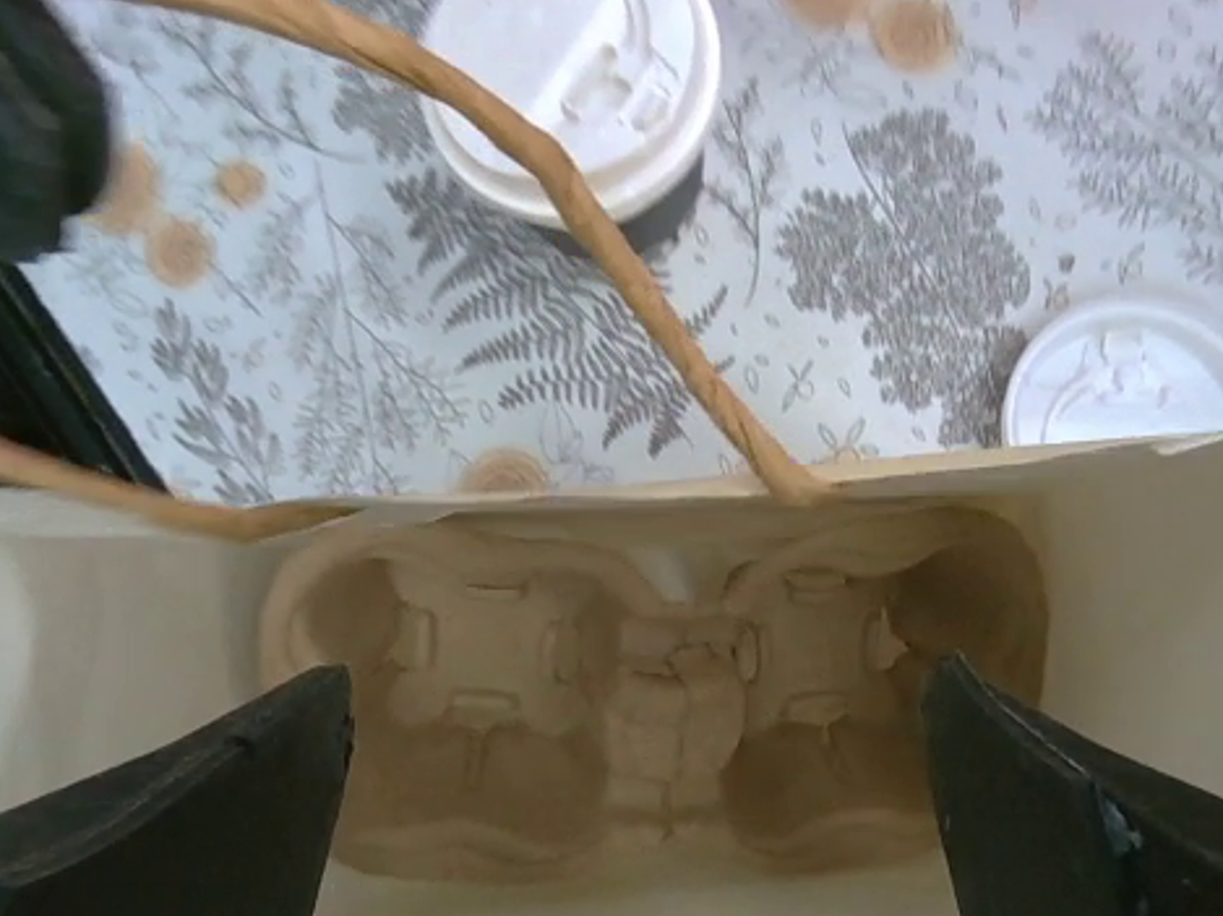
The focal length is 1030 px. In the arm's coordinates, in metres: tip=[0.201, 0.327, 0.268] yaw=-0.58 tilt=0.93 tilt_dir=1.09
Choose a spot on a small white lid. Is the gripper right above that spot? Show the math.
Small white lid: at (1127, 366)
Spot straight below the gripper: (730, 643)
Error right in the image ≈ 0.144 m
Error up in the image ≈ 0.101 m
Image right, in the arm's axes = (cos(yaw), sin(yaw)) = (cos(-0.58), sin(-0.58)) = (0.836, -0.548)
Image up, in the arm's axes = (-sin(yaw), cos(yaw)) = (0.548, 0.836)
Move = error right · image right + error up · image up = 0.144 · (0.836, -0.548) + 0.101 · (0.548, 0.836) = (0.176, 0.006) m
New position = tip + move = (0.201, 0.327) + (0.176, 0.006) = (0.377, 0.333) m
Length of the move = √(0.176² + 0.006²) = 0.176 m
Lined up (within 0.02 m)? 0.176 ≥ 0.02, so no
